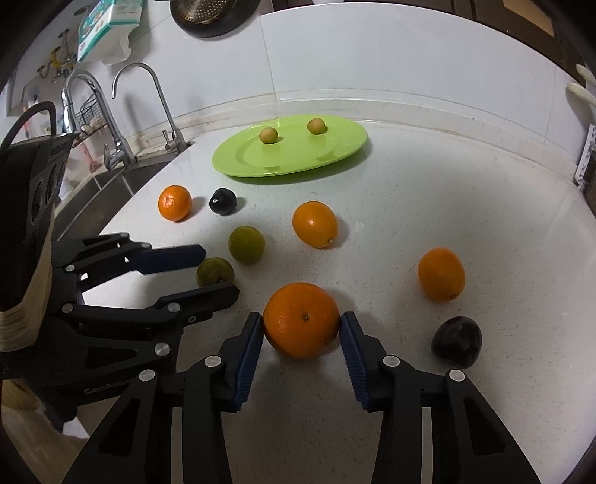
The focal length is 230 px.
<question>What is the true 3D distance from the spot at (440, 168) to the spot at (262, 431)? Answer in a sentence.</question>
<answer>Between the spot at (440, 168) and the spot at (262, 431), the distance is 316 mm.</answer>
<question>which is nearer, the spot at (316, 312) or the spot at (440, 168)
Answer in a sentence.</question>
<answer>Of the spot at (440, 168) and the spot at (316, 312), the one nearer the lens is the spot at (316, 312).</answer>
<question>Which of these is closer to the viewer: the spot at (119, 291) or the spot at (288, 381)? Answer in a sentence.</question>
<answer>Of the spot at (119, 291) and the spot at (288, 381), the shallower in depth is the spot at (288, 381).</answer>
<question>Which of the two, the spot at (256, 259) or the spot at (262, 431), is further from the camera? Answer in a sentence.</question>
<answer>Of the spot at (256, 259) and the spot at (262, 431), the one with the larger depth is the spot at (256, 259).</answer>
